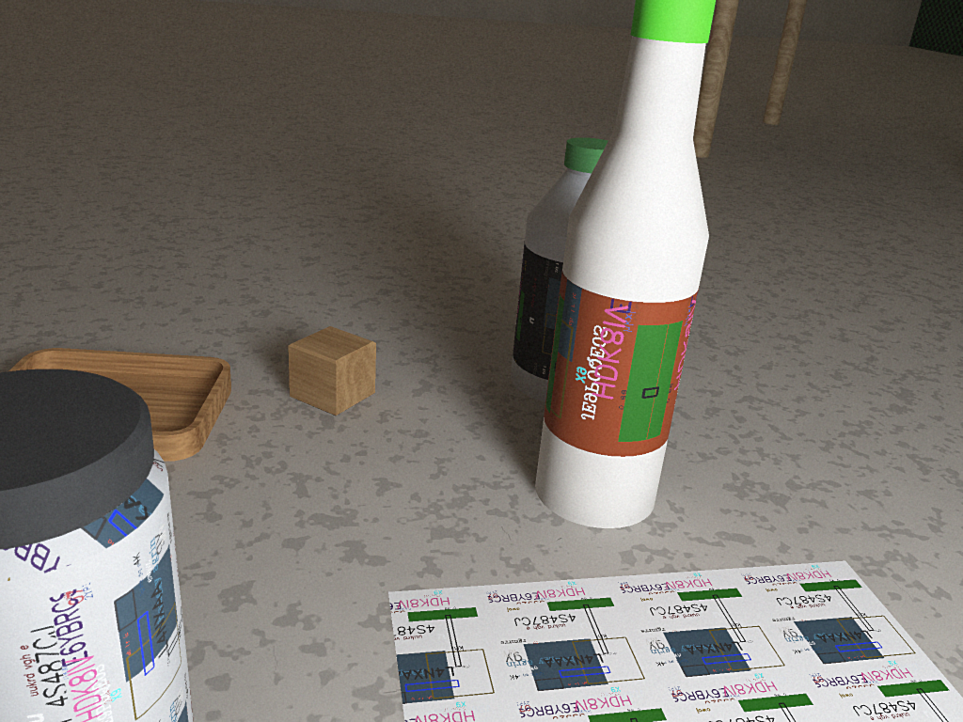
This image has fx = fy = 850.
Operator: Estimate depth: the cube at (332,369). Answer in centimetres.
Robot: 45.9 cm
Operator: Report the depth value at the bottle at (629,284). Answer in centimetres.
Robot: 34.5 cm
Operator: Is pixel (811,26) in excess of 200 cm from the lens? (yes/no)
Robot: Yes
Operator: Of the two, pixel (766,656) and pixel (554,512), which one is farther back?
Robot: Pixel (554,512)
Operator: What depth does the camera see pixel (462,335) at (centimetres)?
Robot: 58.2 cm
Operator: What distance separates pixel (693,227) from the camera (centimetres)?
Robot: 34.3 cm
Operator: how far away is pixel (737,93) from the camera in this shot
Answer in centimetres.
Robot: 179.1 cm
